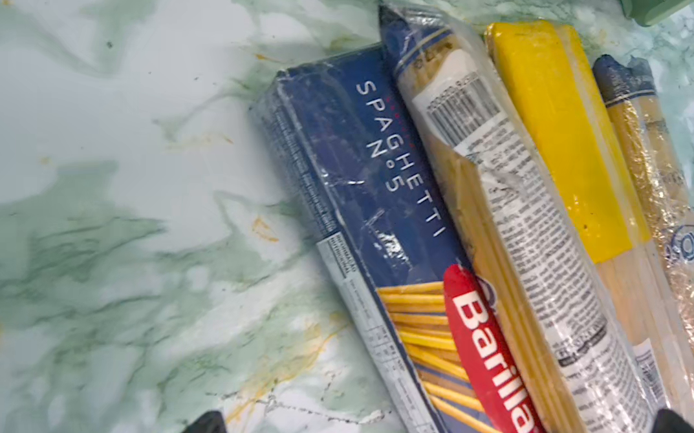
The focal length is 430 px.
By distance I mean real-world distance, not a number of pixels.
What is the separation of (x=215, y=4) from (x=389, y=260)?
0.128 m

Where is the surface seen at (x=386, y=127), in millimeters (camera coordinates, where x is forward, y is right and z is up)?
(179, 18, 35)

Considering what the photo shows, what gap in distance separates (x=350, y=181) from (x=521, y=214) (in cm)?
6.7

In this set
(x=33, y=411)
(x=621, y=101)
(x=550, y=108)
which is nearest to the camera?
(x=33, y=411)

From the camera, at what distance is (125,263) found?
0.171 metres

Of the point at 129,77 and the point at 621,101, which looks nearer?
the point at 129,77

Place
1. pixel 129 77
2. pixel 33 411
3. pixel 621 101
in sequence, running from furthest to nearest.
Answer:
1. pixel 621 101
2. pixel 129 77
3. pixel 33 411

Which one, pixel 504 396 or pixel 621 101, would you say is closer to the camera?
pixel 504 396

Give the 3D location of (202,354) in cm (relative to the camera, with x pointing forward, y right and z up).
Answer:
(17.5, -4.9, -4.5)

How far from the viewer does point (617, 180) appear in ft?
0.763

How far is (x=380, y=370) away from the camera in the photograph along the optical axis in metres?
0.180

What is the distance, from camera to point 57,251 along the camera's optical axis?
16.5 cm

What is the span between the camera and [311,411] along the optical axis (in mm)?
185

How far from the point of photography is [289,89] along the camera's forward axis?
16.6 cm

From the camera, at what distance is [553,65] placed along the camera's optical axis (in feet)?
0.769

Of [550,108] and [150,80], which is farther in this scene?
[550,108]

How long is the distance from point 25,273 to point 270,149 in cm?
8.7

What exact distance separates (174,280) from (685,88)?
1.424ft

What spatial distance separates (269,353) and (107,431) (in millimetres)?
52

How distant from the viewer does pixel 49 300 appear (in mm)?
162

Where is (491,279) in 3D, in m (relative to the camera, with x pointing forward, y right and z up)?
(0.169, 0.059, -0.023)

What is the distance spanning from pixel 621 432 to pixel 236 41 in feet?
0.719

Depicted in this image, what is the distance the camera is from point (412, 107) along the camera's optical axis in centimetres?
17.8
